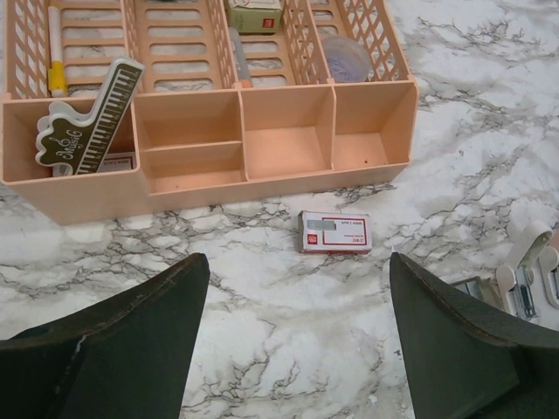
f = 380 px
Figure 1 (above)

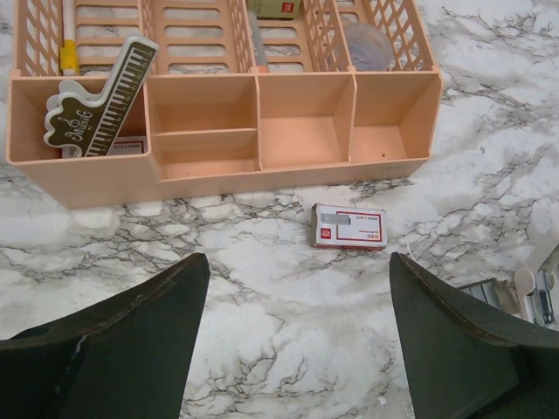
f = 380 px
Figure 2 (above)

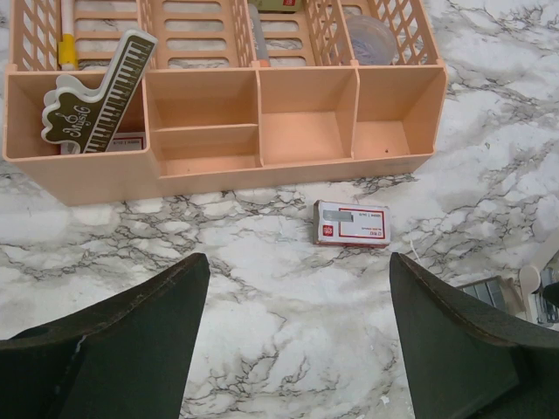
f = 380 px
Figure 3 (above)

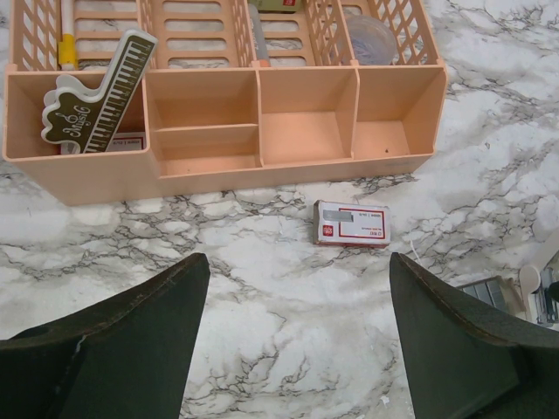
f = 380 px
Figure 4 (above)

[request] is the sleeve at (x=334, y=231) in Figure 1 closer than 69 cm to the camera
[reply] Yes.
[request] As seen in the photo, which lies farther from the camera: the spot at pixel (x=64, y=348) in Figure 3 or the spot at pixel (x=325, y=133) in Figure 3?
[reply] The spot at pixel (x=325, y=133) in Figure 3.
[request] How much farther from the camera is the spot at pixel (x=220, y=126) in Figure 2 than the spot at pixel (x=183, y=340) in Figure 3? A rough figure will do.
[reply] 22 cm.
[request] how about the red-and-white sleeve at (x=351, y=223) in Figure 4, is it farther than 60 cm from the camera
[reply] No.
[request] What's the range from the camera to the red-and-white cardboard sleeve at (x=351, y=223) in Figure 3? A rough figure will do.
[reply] Approximately 34 cm.
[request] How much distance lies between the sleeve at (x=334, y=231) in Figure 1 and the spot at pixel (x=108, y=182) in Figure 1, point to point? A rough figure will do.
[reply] Approximately 19 cm.
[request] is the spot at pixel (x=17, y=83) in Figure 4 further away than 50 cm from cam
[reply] No.
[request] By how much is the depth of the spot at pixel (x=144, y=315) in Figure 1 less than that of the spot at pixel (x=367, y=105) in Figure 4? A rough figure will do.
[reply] 26 cm.
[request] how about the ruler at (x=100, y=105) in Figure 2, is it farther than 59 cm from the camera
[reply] No.
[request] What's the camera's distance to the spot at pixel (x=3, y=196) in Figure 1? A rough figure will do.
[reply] Approximately 34 cm.
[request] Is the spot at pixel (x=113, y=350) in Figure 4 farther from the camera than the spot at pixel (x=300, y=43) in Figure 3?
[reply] No.
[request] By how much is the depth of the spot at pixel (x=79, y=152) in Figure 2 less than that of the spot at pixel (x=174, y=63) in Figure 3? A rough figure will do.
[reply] 9 cm.
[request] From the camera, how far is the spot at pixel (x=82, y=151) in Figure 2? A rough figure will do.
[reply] Approximately 29 cm.
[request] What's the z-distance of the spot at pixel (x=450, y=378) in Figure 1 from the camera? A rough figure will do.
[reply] Approximately 8 cm.
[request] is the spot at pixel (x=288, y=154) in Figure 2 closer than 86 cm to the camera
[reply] Yes.
